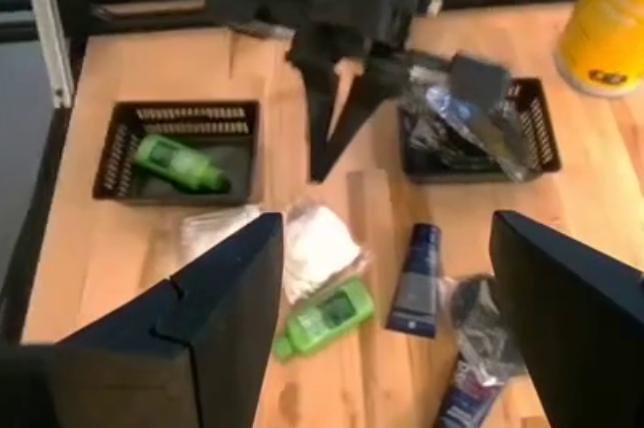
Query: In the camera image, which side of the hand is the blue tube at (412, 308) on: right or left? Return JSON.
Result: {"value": "right"}
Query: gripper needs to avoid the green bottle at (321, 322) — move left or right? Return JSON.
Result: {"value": "right"}
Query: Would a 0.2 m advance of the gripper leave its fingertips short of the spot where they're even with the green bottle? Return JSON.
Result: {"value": true}
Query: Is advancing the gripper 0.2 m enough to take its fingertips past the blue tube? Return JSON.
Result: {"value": false}
